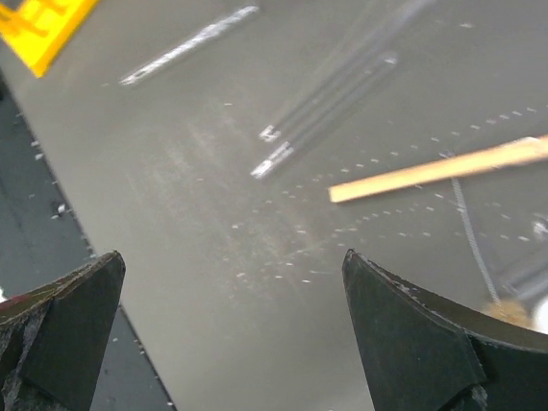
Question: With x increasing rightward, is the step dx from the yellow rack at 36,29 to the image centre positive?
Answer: yes

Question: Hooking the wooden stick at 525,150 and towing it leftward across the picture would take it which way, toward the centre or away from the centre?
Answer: toward the centre

